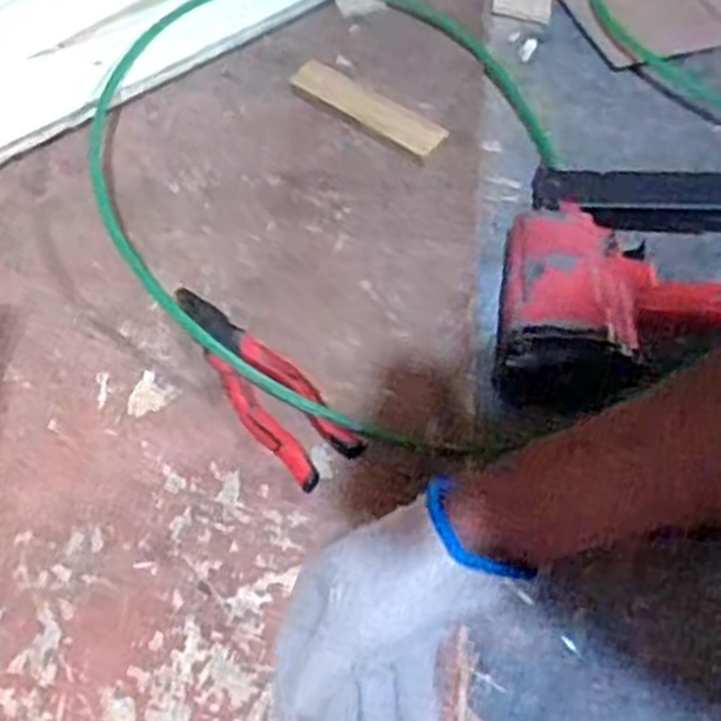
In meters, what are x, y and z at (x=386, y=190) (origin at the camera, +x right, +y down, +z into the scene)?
(0.021, -0.145, 0.761)

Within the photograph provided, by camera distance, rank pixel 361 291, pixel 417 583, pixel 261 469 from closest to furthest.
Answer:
1. pixel 417 583
2. pixel 261 469
3. pixel 361 291

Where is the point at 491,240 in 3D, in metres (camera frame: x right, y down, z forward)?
(0.106, -0.099, 0.738)

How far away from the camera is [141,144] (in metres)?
0.794

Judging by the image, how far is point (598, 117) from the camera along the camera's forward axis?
2.735 feet

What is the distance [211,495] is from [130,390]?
0.108 m

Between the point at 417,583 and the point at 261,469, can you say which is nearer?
the point at 417,583

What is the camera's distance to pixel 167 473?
0.629 meters

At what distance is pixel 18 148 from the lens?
30.80 inches

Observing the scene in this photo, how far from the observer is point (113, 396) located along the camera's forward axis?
0.662 m

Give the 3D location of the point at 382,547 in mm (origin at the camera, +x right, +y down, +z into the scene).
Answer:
(10, 89, 435)

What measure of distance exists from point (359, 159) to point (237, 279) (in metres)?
0.163

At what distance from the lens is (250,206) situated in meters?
0.754

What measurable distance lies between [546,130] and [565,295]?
0.263 metres

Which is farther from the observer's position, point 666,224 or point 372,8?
point 372,8

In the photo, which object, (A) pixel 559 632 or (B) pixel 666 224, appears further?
(B) pixel 666 224

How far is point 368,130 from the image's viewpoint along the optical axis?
0.801 m

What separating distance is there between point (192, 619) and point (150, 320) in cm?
23.5

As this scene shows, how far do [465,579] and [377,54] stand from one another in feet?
1.914

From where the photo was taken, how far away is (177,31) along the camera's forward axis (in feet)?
2.732

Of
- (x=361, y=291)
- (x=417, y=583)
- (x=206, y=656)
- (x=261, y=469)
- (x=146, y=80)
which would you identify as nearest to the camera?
(x=417, y=583)

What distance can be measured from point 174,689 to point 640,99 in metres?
0.650

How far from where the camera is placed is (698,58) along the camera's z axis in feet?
2.824
